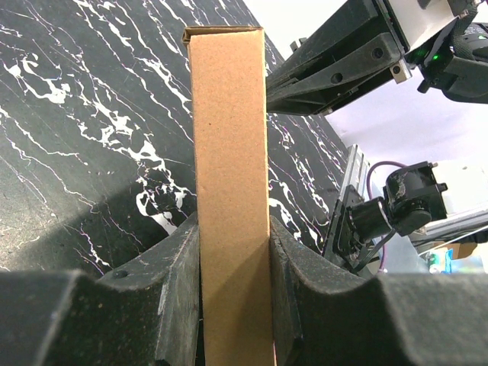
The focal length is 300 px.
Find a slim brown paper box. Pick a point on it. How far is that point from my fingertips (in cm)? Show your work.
Where the fingertips would meet: pixel (234, 223), depth ~ 14.9 cm
Slim brown paper box: pixel (226, 53), depth ~ 11.0 cm
Ahead = object depth - fingertip depth = 11.0 - 14.9 = -3.9 cm
Right of the fingertips ~ -0.3 cm
Down from the fingertips ~ -6.7 cm
Total distance = sqrt(ahead**2 + right**2 + down**2) = sqrt((-3.9)**2 + (-0.3)**2 + (-6.7)**2) = 7.8 cm
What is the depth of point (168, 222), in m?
0.26
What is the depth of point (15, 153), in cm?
19.3
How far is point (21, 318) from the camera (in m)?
0.03
